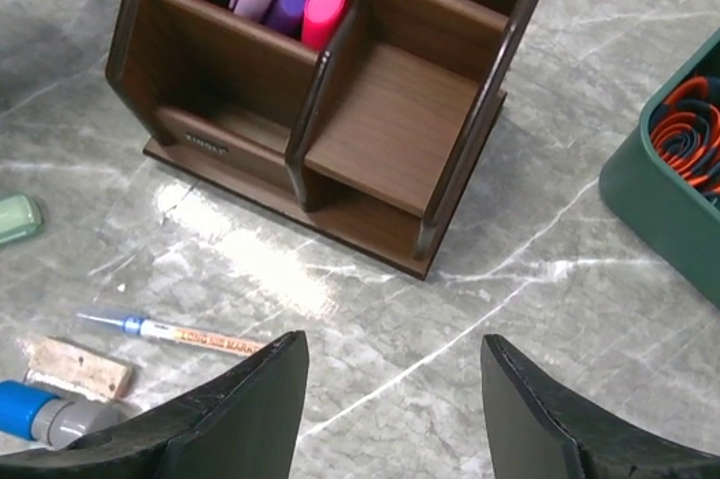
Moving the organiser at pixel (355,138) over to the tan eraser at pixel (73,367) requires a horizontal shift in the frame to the left.
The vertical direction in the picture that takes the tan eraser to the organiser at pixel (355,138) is up.
